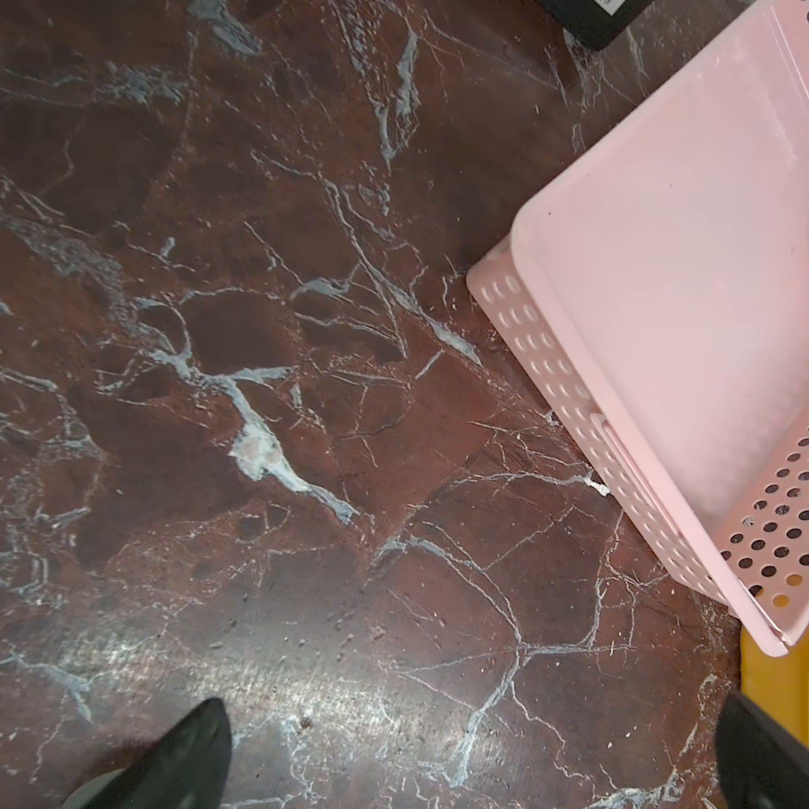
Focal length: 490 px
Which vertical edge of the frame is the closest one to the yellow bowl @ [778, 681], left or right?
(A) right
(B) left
(A)
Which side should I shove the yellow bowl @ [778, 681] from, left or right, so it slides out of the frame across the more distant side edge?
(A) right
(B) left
(A)
